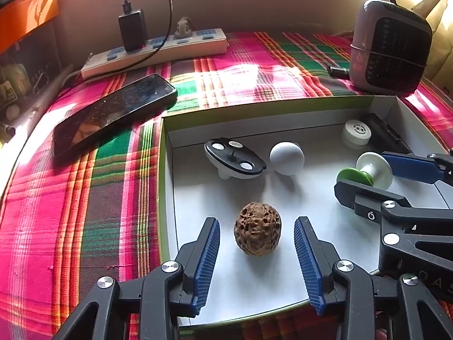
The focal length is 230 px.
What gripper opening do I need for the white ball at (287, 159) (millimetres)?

Looks like 24 millimetres.

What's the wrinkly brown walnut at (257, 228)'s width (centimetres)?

2.6 centimetres, roughly.

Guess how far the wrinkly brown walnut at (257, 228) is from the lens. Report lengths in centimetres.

11.7 centimetres from the camera.

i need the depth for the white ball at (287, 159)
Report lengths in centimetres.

The camera is 16.2 centimetres from the white ball at (287, 159).

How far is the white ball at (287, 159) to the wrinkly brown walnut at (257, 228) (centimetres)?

6.3 centimetres or so.

